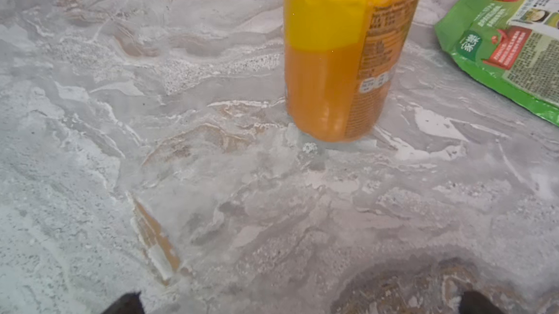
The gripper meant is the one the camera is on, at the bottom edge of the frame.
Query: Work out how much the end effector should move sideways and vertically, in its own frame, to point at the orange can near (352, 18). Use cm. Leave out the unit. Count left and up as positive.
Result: (-2.2, 6.5)
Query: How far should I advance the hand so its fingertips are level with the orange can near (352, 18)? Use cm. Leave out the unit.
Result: 7.6
